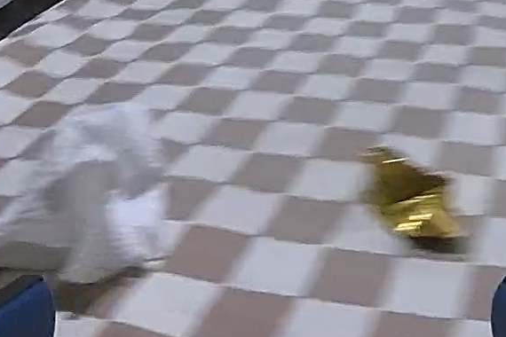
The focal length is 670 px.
1. If a person has spotted the gold foil wrapper, is looking rightward in the picture the right advice for finding the crumpled white tissue?
(1) no
(2) yes
(1) no
2. If the gold foil wrapper is pushed straight away from the crumpled white tissue, which way does the gold foil wrapper slide in the image, right or left?
(1) right
(2) left
(1) right
